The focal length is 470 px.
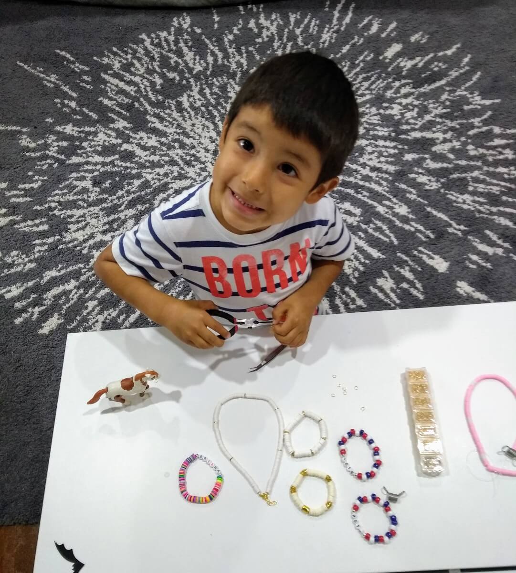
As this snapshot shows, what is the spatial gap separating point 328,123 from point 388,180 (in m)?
0.87

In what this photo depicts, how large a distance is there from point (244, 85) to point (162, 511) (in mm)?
495

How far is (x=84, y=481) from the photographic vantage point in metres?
0.57

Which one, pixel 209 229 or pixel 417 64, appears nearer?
pixel 209 229

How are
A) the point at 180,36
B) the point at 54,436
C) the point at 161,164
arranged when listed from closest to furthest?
the point at 54,436
the point at 161,164
the point at 180,36

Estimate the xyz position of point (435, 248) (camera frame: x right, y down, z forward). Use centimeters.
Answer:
(45, -10, 120)

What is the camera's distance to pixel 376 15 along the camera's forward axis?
162 centimetres

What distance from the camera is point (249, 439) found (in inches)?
23.2

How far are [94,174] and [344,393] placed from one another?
1034 millimetres

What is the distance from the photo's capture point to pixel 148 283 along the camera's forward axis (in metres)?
0.69

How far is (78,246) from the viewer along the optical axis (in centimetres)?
123

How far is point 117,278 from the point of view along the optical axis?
673mm

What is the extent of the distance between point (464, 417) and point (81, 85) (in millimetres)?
1496

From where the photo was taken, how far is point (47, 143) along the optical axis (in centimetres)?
141

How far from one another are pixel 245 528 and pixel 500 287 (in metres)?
0.89

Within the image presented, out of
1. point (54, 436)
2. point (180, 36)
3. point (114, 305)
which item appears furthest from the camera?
point (180, 36)

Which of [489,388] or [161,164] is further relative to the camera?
[161,164]

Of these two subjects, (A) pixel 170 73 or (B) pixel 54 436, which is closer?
(B) pixel 54 436

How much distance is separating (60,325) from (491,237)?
1094 mm

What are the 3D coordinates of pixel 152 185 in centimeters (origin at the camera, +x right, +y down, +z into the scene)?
(-29, -28, 131)

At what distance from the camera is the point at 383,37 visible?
1.57m

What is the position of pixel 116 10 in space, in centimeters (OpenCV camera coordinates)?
(-51, -99, 170)

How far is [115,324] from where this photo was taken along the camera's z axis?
1117 mm
